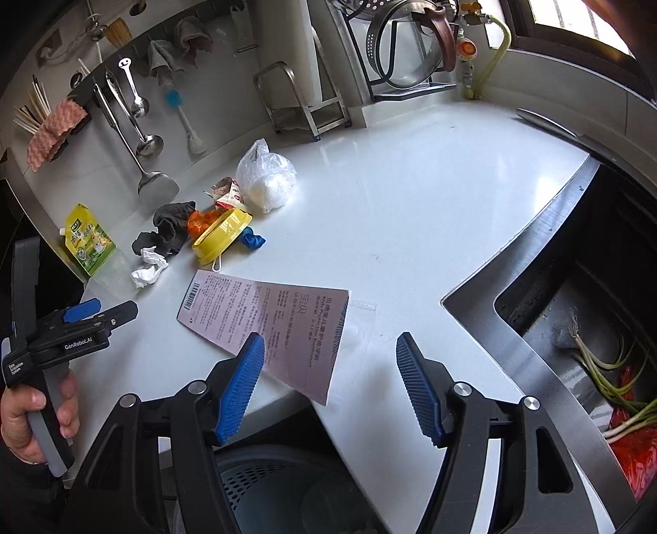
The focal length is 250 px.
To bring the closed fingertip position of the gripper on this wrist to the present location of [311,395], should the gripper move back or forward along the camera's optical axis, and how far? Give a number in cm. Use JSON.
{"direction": "back", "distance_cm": 1.9}

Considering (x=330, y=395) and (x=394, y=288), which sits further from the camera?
(x=394, y=288)

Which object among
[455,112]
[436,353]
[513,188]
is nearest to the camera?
[436,353]

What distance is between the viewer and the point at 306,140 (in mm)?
429

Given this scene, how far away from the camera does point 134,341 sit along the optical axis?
21.5 cm

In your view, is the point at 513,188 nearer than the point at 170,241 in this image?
Yes

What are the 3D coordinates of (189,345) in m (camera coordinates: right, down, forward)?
(-0.118, 0.055, 0.184)

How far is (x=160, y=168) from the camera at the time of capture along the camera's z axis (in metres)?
0.468

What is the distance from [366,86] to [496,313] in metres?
0.414

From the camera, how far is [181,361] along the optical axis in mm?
175

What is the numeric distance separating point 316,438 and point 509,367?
0.157 meters

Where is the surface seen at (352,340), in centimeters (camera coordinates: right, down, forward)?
(1.3, 3.6, 14.6)

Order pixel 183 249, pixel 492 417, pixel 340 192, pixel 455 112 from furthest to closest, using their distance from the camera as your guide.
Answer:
pixel 455 112 → pixel 183 249 → pixel 340 192 → pixel 492 417

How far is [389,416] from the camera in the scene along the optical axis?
0.366 ft

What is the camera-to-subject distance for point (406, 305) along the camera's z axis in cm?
15.0

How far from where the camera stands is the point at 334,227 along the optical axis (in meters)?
0.220

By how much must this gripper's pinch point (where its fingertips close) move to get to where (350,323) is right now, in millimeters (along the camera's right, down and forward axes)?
(12, -10, 25)

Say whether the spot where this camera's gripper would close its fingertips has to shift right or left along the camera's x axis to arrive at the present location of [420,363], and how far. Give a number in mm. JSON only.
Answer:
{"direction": "right", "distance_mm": 34}

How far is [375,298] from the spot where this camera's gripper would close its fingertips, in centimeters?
4.9

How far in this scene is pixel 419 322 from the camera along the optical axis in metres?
0.140

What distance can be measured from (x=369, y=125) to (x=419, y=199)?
26.0 centimetres

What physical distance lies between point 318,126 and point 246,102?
24.9 cm

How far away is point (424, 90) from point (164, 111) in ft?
1.800

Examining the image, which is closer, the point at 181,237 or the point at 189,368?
the point at 189,368

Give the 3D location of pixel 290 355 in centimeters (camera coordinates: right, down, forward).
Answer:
(-2.1, 4.0, 12.8)

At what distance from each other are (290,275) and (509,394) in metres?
0.172

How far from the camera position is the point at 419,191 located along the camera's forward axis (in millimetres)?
218
